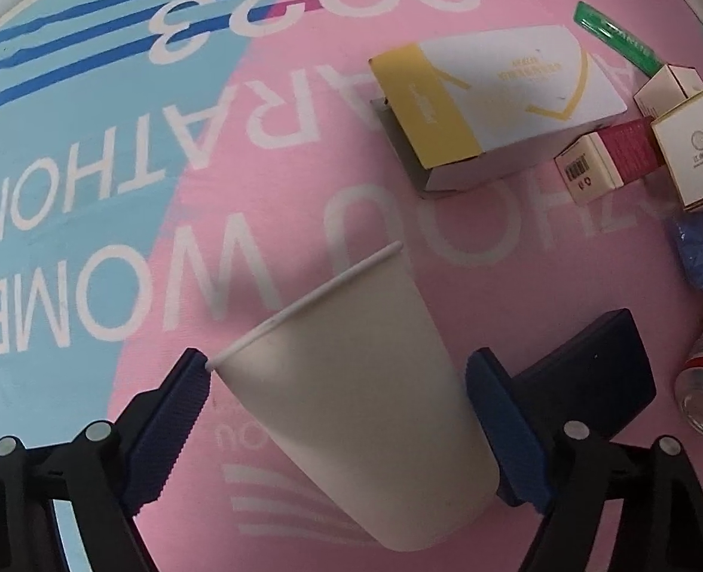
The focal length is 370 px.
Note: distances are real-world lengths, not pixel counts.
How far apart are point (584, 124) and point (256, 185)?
6.03 inches

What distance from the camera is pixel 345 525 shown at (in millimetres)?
140

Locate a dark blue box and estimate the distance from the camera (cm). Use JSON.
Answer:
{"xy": [593, 368], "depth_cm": 12.9}

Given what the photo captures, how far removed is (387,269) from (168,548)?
178 millimetres

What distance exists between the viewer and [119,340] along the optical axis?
0.149 m

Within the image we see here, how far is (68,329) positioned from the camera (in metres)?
0.149

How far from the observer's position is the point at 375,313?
0.088m

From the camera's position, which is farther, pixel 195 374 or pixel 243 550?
pixel 243 550

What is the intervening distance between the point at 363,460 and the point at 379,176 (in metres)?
0.118

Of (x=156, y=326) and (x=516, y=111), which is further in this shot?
(x=156, y=326)

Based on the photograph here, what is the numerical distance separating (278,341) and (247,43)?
0.179m

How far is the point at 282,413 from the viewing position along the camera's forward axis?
0.091m

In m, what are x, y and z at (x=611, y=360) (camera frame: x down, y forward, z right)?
(0.034, 0.130, 0.114)

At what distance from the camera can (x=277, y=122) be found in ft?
0.537

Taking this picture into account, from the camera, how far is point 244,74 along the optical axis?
0.168 m

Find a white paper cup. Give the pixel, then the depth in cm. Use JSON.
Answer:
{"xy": [354, 398], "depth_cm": 8.8}

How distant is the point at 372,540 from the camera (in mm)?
138

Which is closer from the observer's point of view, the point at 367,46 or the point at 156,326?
the point at 156,326

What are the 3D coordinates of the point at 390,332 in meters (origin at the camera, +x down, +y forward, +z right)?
(0.011, 0.090, 0.009)
